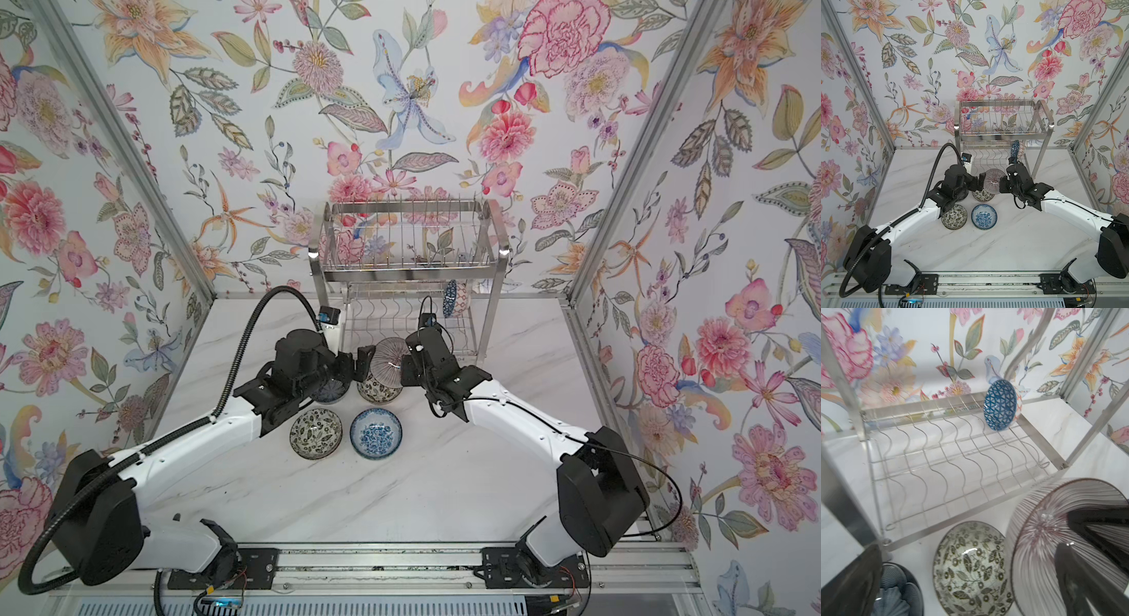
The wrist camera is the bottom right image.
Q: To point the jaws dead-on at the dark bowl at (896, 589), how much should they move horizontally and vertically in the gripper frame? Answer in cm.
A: 9.5 left, 17.3 down
